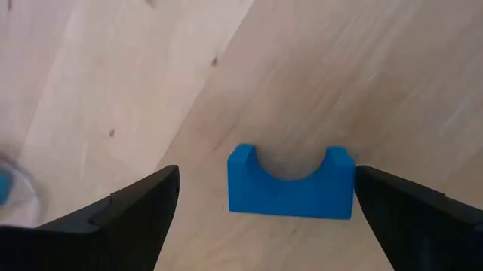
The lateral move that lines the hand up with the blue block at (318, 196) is 2.6 centimetres right.
